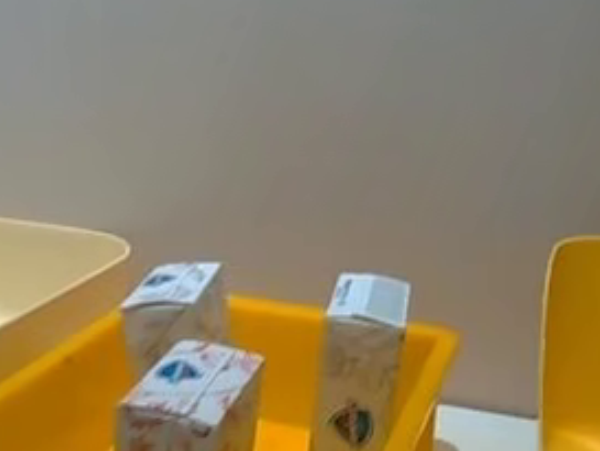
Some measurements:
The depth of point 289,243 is 53.9 cm.
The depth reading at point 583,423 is 47.8 cm.
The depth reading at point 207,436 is 27.2 cm.
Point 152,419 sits 27.6 cm from the camera.
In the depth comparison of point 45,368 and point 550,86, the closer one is point 45,368.
